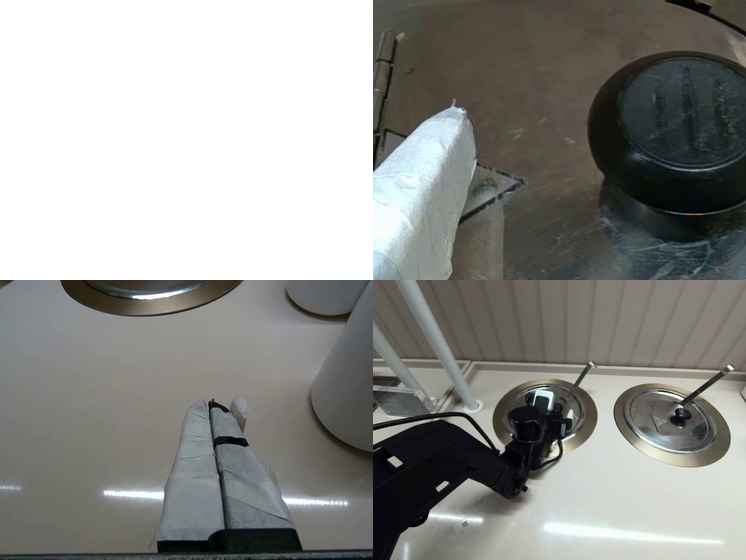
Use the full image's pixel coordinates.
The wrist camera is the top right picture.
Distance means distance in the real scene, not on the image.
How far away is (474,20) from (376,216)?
0.092 metres

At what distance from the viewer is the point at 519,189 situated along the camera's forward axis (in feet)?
0.444

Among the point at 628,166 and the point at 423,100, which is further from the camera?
the point at 423,100

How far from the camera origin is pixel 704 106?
115mm

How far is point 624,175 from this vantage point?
0.113m

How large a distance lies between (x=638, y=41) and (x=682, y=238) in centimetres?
6.4

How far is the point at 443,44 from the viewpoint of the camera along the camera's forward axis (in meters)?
0.166

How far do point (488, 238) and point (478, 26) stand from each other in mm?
71

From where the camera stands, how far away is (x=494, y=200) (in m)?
0.134

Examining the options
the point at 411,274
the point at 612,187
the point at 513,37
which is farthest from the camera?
the point at 513,37

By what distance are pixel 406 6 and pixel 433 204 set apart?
0.094 meters

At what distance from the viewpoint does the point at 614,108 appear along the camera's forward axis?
0.118 metres

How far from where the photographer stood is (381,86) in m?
0.156

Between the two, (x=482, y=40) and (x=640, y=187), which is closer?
(x=640, y=187)

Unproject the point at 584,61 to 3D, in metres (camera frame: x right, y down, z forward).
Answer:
(0.008, -0.022, 0.156)

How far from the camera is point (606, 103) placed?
0.119 m

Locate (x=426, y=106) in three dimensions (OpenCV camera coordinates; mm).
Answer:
(-35, -9, 154)

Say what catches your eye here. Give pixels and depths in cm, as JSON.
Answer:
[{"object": "round shiny stainless steel lid", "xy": [562, 57], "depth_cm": 15.8}]
